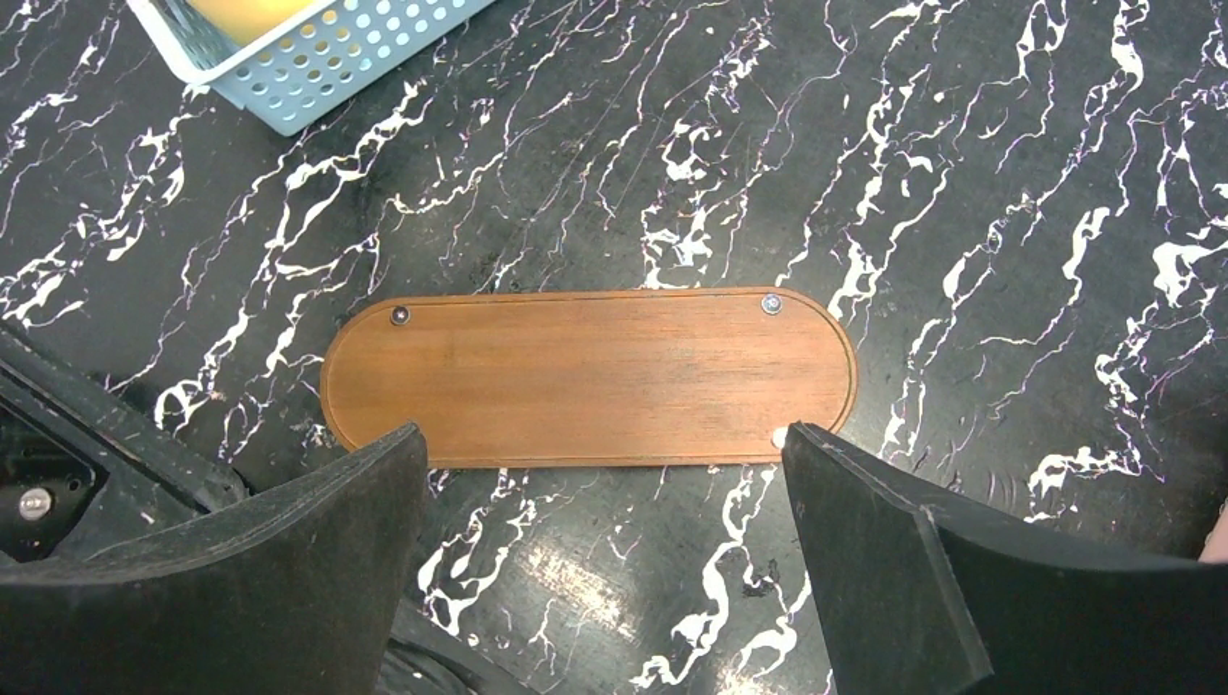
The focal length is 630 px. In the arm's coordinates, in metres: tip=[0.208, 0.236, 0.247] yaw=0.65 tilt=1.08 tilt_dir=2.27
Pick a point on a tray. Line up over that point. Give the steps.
Tray: pixel (579, 349)
Going straight down, the gripper lands at: (638, 461)
Error right in the image: about -0.032 m
Error up in the image: about 0.064 m
Image right, in the arm's axes = (cos(yaw), sin(yaw)) = (cos(0.65), sin(0.65)) = (0.796, 0.605)
Image up, in the arm's axes = (-sin(yaw), cos(yaw)) = (-0.605, 0.796)
Move = error right * image right + error up * image up = -0.032 * (0.796, 0.605) + 0.064 * (-0.605, 0.796) = (-0.064, 0.032) m
New position = tip + move = (0.208, 0.236) + (-0.064, 0.032) = (0.144, 0.268) m
Length of the move = sqrt((-0.064)^2 + 0.032^2) = 0.072 m
Lined up before moving (within 0.02 m)? 0.072 >= 0.02, so no
